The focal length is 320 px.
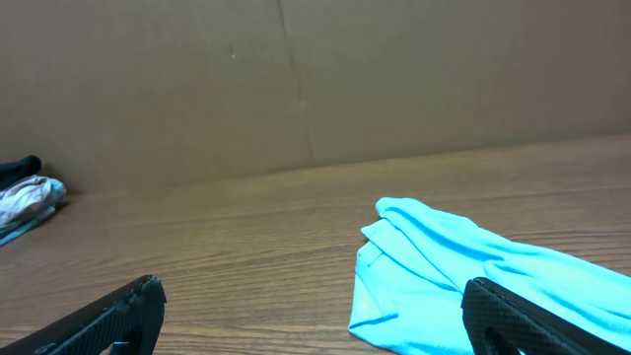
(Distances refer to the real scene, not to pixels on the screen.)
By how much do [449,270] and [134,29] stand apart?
2.031 ft

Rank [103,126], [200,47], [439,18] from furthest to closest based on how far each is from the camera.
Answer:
1. [103,126]
2. [200,47]
3. [439,18]

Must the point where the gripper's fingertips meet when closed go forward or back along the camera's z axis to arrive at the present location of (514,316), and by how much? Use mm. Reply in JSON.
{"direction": "back", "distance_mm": 23}

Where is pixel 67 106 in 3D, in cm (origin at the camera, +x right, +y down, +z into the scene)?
(-50.0, -14.1, 64.6)

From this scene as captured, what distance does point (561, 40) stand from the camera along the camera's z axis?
19.86 inches

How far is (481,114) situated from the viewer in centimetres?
57.3

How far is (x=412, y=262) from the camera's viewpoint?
0.353 metres

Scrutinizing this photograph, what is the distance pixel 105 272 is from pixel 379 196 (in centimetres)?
41.7

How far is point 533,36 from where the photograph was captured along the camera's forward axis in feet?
1.660

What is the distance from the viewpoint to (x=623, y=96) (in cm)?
53.3

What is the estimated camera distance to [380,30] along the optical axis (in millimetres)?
522

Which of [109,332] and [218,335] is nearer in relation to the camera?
[109,332]

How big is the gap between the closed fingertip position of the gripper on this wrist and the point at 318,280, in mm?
281

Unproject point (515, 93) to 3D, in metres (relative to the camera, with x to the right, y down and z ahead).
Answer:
(0.350, -0.143, 0.549)

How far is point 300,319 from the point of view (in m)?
0.319

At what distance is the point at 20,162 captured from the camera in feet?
2.153

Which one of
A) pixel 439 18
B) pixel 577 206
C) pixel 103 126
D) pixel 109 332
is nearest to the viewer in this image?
pixel 109 332

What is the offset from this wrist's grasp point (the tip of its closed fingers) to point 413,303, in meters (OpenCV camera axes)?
(0.099, 0.089, 0.216)

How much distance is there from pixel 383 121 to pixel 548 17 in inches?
11.63

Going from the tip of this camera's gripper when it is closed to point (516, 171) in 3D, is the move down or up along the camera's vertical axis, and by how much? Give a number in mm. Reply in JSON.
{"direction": "up", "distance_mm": 43}

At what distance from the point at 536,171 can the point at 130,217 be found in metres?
0.703

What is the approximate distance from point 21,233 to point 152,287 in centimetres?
73.6

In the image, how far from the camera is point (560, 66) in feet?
1.714

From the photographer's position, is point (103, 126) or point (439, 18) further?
point (103, 126)

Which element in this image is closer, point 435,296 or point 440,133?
point 435,296

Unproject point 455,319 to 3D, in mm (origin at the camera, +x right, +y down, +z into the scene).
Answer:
(129, 129, 286)

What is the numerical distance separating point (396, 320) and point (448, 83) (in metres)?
0.422
